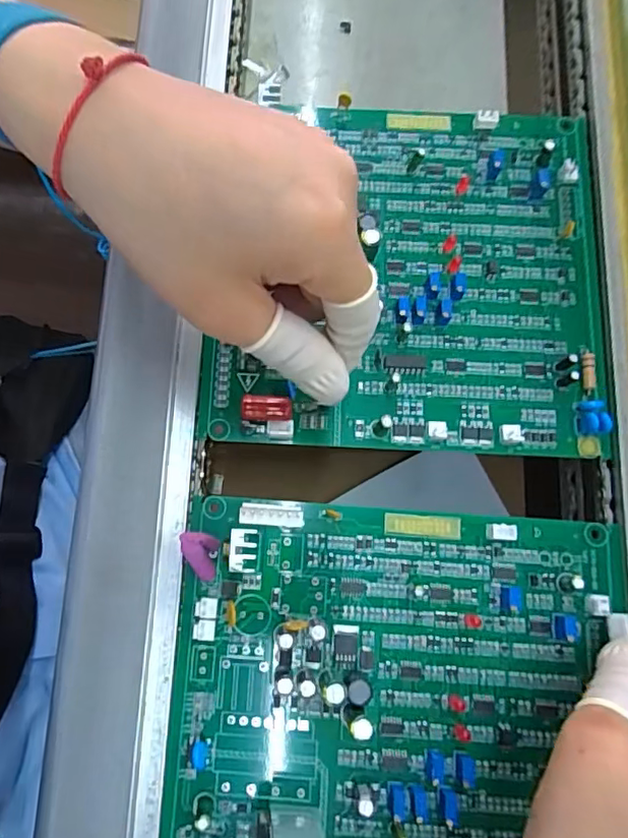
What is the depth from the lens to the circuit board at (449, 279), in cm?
27.1
